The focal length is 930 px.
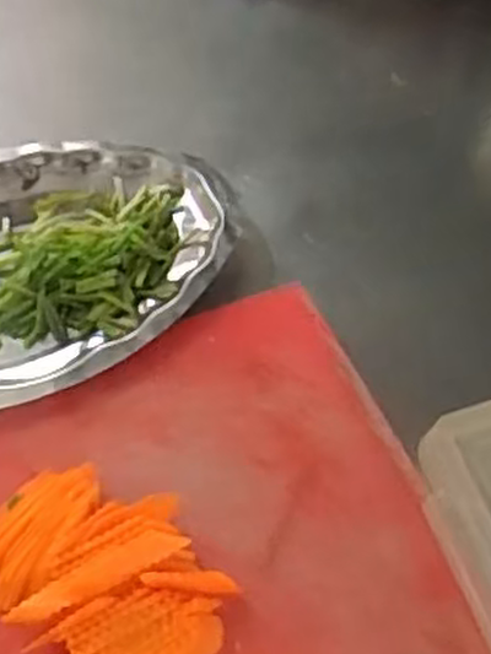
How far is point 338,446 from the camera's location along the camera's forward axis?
25.57 inches

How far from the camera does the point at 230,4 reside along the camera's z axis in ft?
3.146

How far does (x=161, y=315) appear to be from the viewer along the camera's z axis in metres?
0.694

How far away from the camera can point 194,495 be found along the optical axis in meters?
0.626

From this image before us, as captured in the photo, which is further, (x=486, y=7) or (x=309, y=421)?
(x=486, y=7)

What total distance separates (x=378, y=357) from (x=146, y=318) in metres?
0.210

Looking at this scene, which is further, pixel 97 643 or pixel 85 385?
pixel 85 385

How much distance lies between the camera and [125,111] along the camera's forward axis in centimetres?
88.2

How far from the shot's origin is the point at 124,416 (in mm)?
659

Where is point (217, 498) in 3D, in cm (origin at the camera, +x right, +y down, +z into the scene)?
(-1.9, 11.7, 62.5)

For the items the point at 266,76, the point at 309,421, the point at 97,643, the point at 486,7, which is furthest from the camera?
the point at 486,7

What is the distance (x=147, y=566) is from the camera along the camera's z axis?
1.845ft

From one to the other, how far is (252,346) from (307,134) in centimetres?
25.7

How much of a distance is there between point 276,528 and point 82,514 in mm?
128

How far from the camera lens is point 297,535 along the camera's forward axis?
1.988ft

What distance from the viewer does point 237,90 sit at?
2.894 feet

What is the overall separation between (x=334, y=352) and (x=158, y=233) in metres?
0.174

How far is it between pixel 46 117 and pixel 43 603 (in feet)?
1.597

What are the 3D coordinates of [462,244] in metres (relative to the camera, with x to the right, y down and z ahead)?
(0.177, -0.066, 0.759)

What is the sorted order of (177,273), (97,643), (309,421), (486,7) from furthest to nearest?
(486,7) > (177,273) > (309,421) > (97,643)

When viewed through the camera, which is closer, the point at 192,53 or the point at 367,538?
the point at 367,538

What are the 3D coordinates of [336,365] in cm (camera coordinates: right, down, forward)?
(6.9, 2.9, 69.9)

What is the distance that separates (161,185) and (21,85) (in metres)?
0.219
